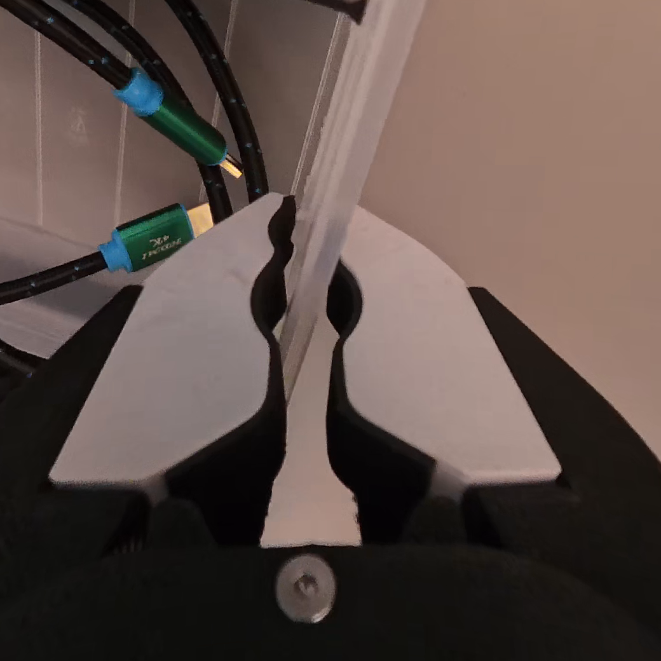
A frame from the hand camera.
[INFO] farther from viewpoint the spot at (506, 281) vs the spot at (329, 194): spot at (506, 281)
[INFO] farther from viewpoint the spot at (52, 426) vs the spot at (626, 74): spot at (626, 74)
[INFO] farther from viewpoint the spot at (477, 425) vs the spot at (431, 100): spot at (431, 100)
